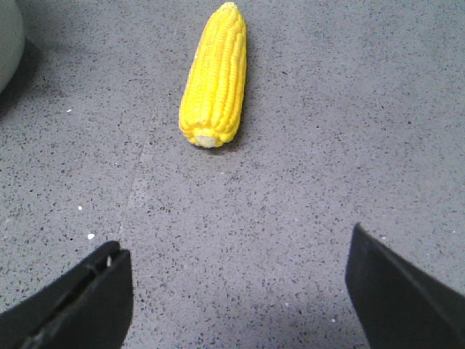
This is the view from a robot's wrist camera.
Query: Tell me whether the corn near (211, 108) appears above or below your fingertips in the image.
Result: above
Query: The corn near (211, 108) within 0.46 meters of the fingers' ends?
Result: yes
